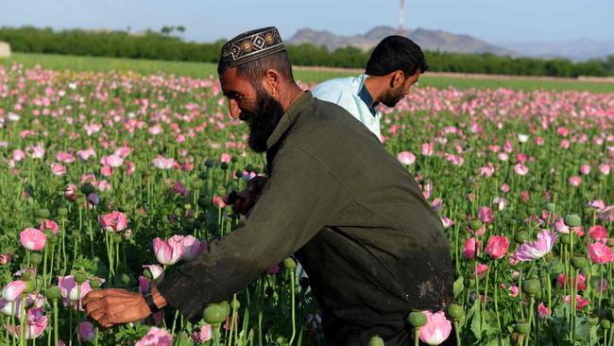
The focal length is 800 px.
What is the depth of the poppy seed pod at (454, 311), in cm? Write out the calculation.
Edge pixels: (446, 311), (464, 311)
Physical size: about 4.6 cm
Size in pixels = 464 - 446 = 18 px
Distance = focal length * physical size / size in pixels = 800 * 4.6 / 18 = 204.4 cm
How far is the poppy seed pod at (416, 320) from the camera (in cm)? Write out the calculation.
Edge pixels: (407, 319), (427, 319)
Physical size: about 4.8 cm
Size in pixels = 427 - 407 = 20 px
Distance = focal length * physical size / size in pixels = 800 * 4.8 / 20 = 192.0 cm
